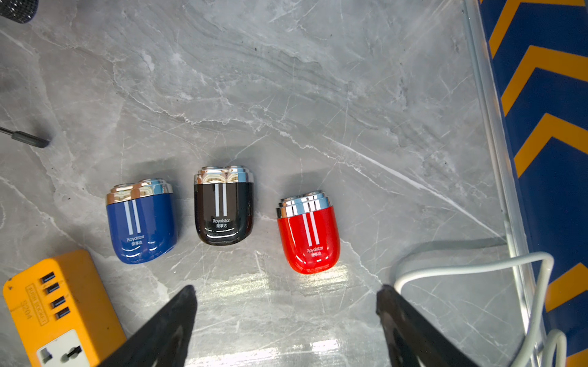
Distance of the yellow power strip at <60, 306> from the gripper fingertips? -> 8.6 in
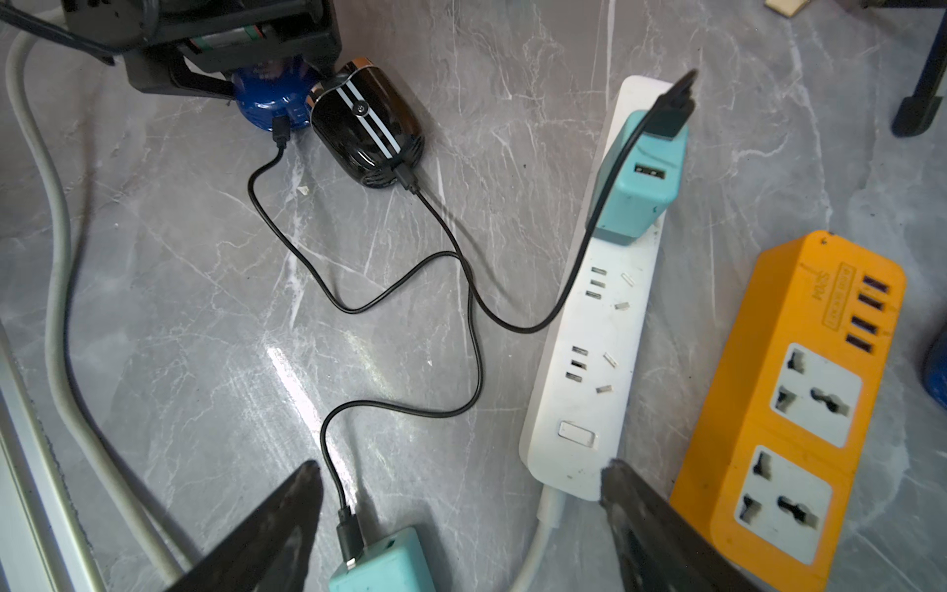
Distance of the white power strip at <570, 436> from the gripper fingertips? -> 3.2 in
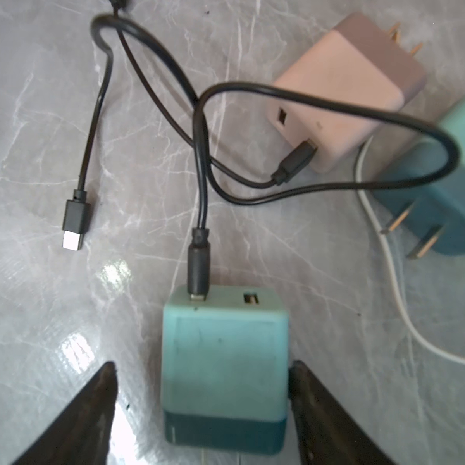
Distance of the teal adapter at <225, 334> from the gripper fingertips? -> 0.9 in
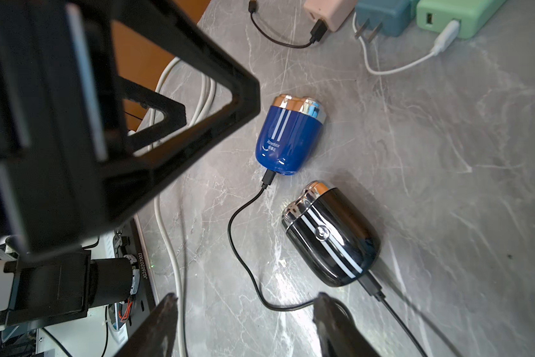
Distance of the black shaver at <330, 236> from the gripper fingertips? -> 3.4 in
